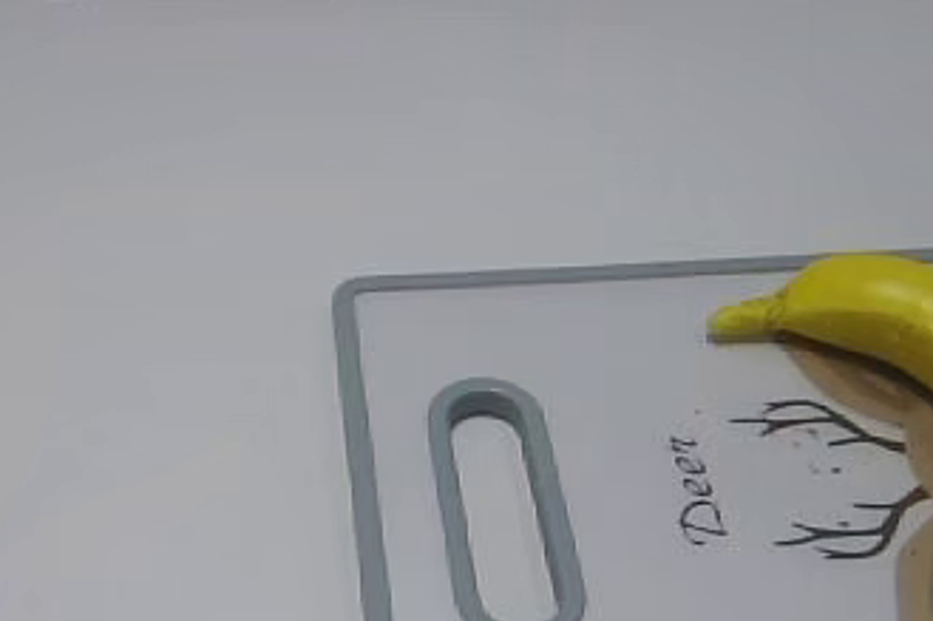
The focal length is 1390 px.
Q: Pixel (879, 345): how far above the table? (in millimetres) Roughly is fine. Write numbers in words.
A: Twenty-one millimetres
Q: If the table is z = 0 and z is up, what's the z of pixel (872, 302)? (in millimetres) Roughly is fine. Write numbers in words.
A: Thirty-three millimetres
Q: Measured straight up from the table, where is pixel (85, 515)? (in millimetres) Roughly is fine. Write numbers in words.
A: Zero millimetres
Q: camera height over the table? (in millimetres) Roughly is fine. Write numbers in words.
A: Three hundred forty-eight millimetres
